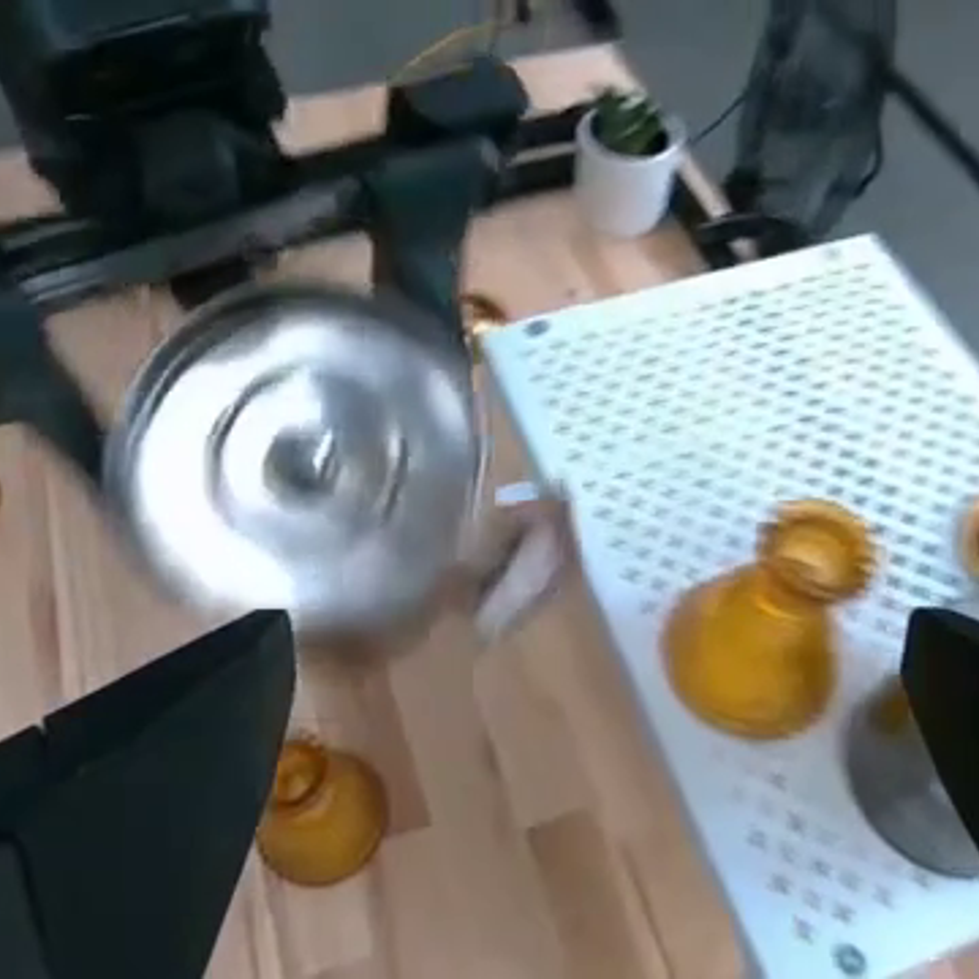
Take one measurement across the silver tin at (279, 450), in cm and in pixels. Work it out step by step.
Real span: about 7.2 cm
Edge pixels: (120, 420), (476, 488)
Span in pixels = sqrt((476 - 120)^2 + (488 - 420)^2) = 362 px
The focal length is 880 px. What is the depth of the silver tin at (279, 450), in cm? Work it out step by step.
Depth = focal length * real span / span in pixels = 880 * 7.2 / 362 = 17.5 cm
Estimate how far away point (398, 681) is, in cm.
50.6
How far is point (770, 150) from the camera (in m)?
1.79
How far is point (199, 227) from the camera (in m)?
0.22
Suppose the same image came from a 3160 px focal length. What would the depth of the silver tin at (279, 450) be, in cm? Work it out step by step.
Depth = focal length * real span / span in pixels = 3160 * 7.2 / 362 = 62.9 cm
